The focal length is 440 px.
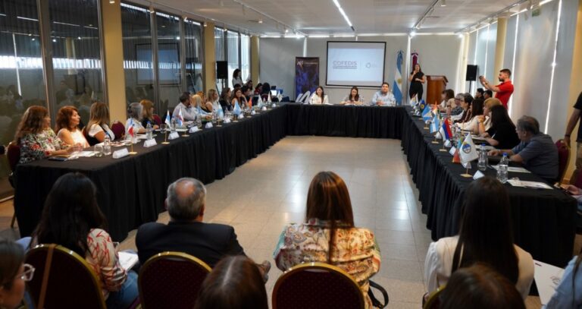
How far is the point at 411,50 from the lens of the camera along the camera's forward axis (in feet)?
48.1

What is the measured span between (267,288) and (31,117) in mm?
2585

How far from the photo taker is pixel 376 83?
1495 centimetres

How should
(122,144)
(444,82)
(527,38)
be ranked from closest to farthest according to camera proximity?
1. (122,144)
2. (527,38)
3. (444,82)

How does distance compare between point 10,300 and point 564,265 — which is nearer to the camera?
point 10,300

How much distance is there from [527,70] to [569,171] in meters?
2.50

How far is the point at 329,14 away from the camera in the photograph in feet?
31.3

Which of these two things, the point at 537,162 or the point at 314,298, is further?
the point at 537,162

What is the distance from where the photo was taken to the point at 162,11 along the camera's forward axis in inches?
354

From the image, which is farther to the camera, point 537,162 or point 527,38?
point 527,38

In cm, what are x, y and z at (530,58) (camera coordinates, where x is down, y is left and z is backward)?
(-167, -419, -766)

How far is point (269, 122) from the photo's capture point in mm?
8367

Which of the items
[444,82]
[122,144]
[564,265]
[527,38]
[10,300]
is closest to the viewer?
[10,300]

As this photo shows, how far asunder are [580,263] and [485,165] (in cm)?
213

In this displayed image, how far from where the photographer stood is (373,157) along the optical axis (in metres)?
7.45

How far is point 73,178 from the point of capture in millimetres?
1855

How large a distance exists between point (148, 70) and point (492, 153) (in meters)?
6.74

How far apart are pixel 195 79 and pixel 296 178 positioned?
18.9 feet

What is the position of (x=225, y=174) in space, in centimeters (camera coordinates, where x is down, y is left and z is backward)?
(27, 91, -605)

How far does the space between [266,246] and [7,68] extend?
4039mm

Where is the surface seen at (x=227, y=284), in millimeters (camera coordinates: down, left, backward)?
(278, 136, -941)

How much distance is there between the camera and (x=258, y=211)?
14.8 feet

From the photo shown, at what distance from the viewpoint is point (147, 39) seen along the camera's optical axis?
857 centimetres
